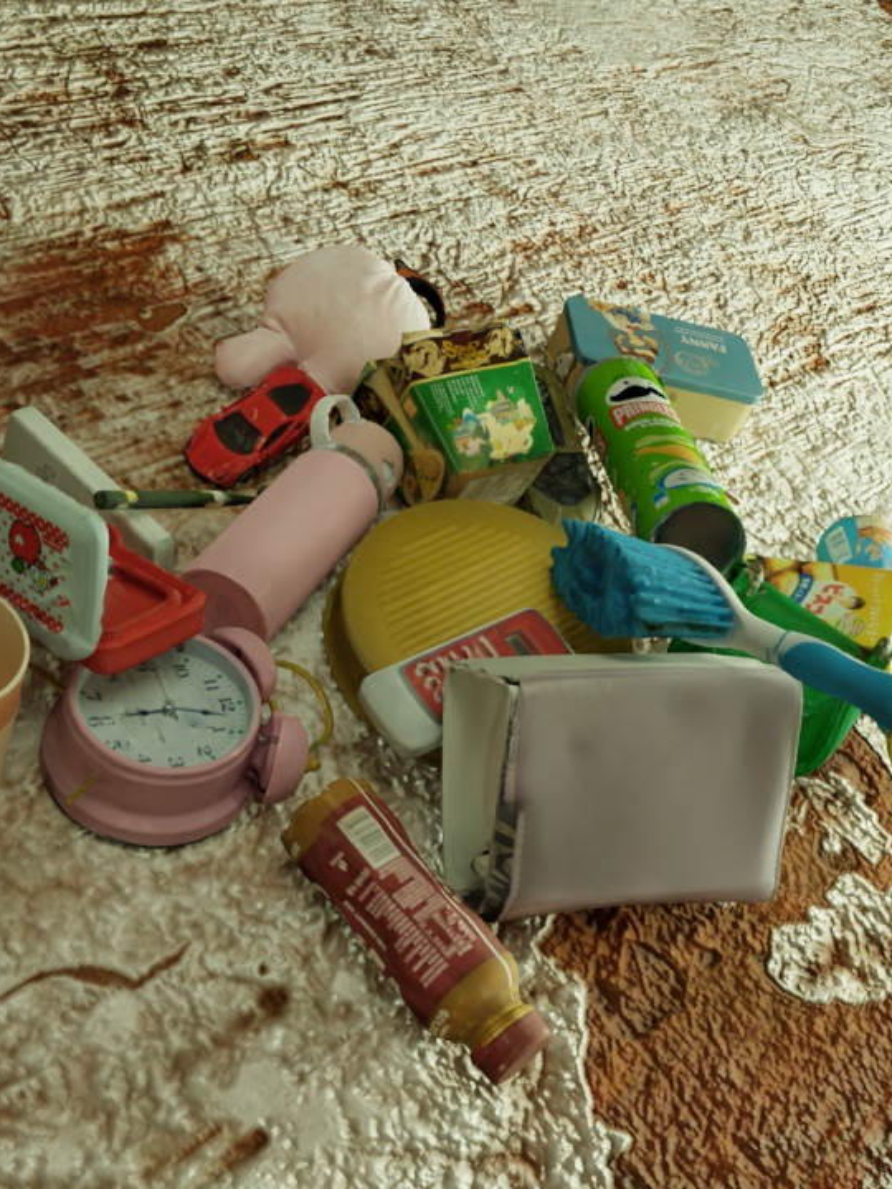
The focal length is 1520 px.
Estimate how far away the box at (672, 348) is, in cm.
123.7
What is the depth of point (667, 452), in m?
1.05
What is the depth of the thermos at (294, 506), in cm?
95.0
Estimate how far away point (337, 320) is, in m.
1.06
